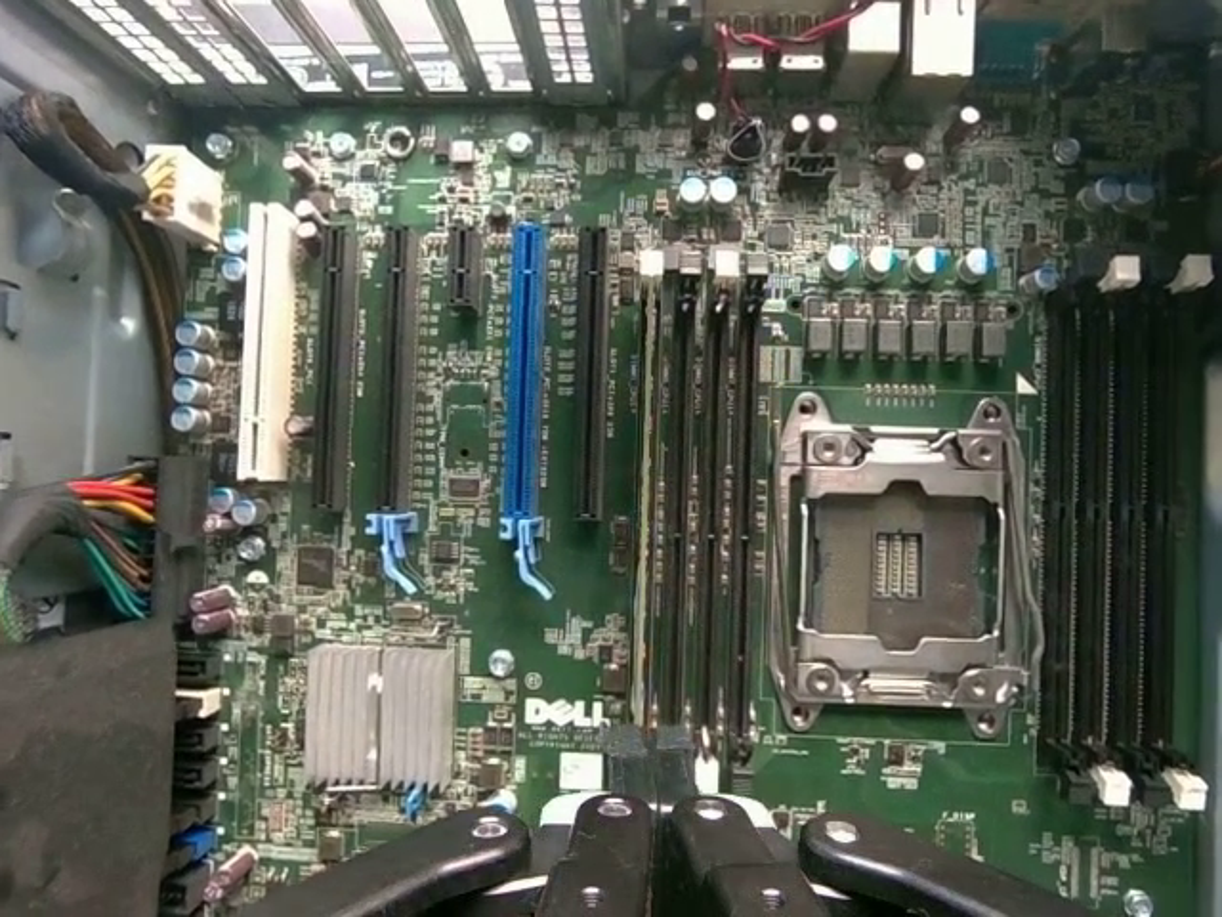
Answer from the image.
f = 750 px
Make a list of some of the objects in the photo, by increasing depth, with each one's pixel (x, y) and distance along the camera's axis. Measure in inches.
1. colorful wire bundle: [117, 543]; 8.4 in
2. black memory slot: [1169, 344]; 8.9 in
3. black memory slot: [1060, 384]; 8.9 in
4. black memory slot: [1129, 358]; 8.9 in
5. black memory slot: [1095, 327]; 8.9 in
6. white power connector: [186, 193]; 9.0 in
7. blue PCIe slot: [520, 518]; 9.0 in
8. black PCIe slot: [737, 700]; 9.1 in
9. silver heatsink: [377, 717]; 9.1 in
10. white PCI slot: [270, 298]; 9.1 in
11. black PCIe slot: [464, 268]; 9.1 in
12. black PCIe slot: [401, 243]; 9.2 in
13. black PCIe slot: [592, 302]; 9.2 in
14. black PCIe slot: [335, 360]; 9.2 in
15. black PCIe slot: [682, 304]; 9.2 in
16. black memory slot: [715, 438]; 9.3 in
17. green motherboard: [550, 369]; 9.5 in

